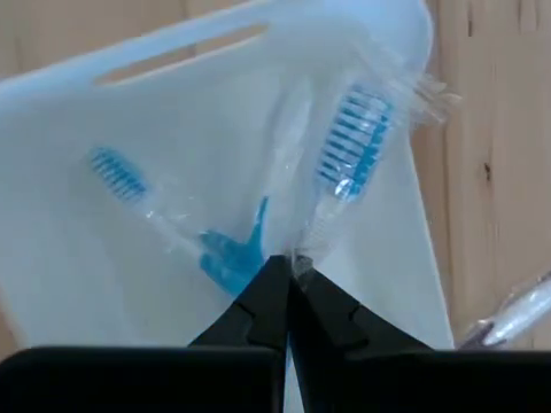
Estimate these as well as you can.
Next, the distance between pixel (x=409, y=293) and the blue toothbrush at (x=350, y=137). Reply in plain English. Straight-line distance, pixel (x=409, y=293) to the blue toothbrush at (x=350, y=137): 0.10 metres.
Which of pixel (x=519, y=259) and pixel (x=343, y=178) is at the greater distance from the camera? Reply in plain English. Between pixel (x=343, y=178) and pixel (x=519, y=259), the one that lies farther from the camera is pixel (x=519, y=259).
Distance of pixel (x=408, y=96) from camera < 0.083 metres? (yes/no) no
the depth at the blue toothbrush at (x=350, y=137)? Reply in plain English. In camera coordinates, the blue toothbrush at (x=350, y=137) has a depth of 0.19 metres.
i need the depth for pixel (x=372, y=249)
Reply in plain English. Pixel (x=372, y=249) sits 0.21 metres from the camera.
